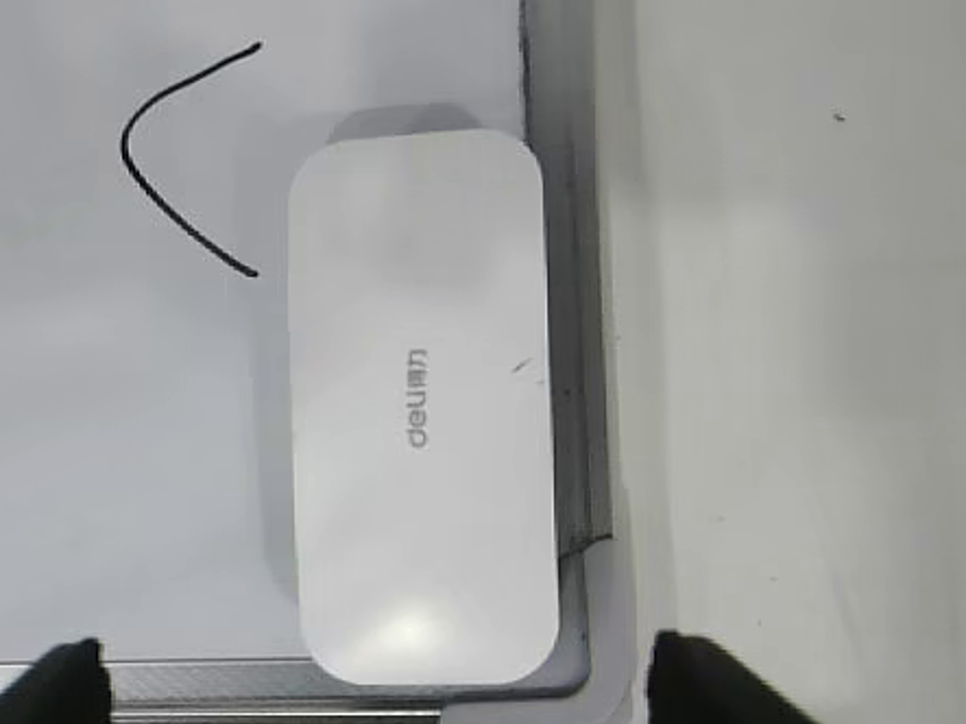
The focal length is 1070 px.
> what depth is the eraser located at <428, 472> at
24.0 cm.
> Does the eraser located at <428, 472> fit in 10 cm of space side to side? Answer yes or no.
Yes.
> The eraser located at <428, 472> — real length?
12.9 cm.
